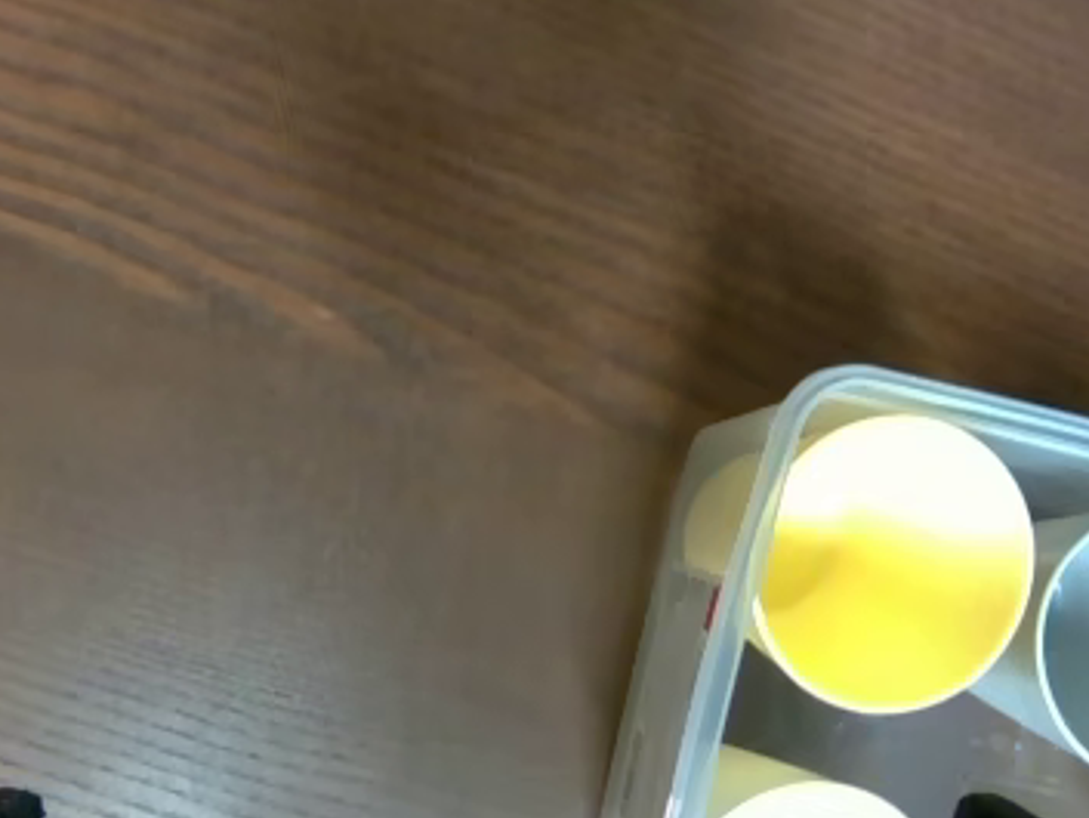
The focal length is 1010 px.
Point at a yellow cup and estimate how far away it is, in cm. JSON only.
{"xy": [899, 554], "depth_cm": 30.2}
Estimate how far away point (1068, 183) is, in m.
0.354
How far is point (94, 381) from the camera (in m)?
0.312
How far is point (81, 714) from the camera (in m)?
0.314
